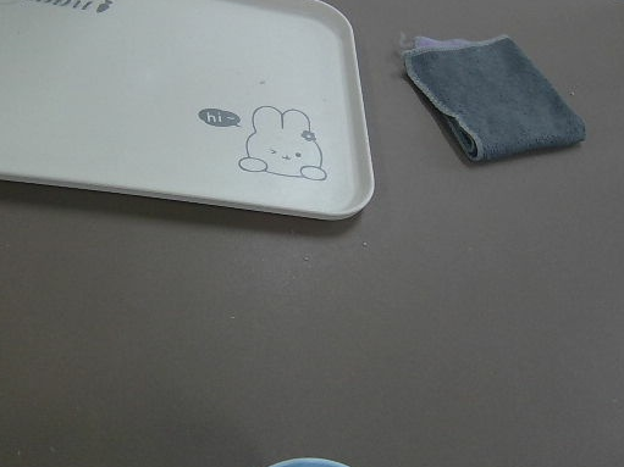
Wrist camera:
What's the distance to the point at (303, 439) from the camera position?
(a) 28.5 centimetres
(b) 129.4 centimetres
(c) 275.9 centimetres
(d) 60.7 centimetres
(a) 28.5 centimetres
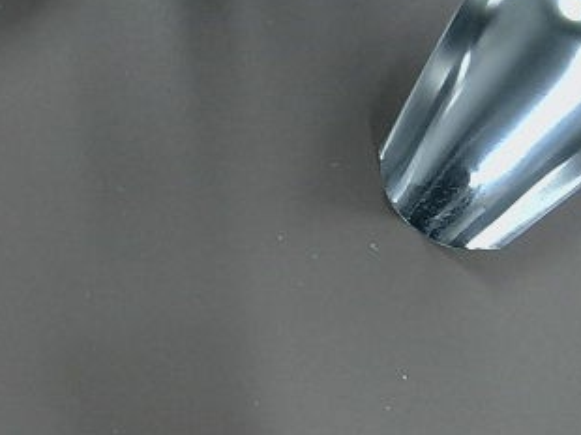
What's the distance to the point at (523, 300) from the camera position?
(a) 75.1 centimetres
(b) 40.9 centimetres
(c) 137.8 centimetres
(b) 40.9 centimetres
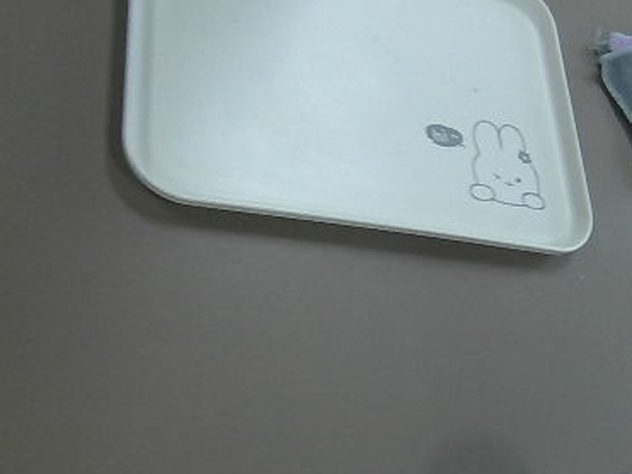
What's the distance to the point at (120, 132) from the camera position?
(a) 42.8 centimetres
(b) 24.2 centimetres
(a) 42.8 centimetres
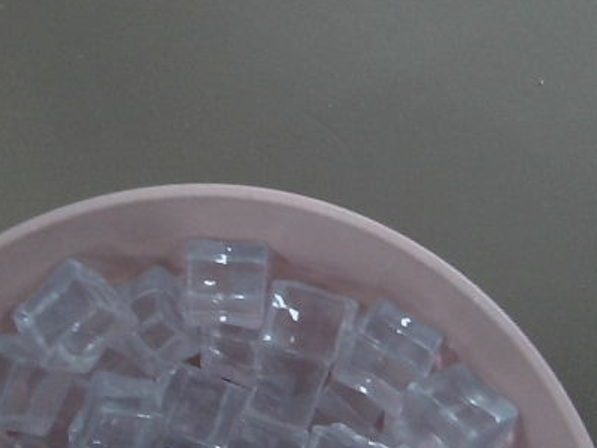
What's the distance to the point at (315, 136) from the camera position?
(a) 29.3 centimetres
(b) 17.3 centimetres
(a) 29.3 centimetres
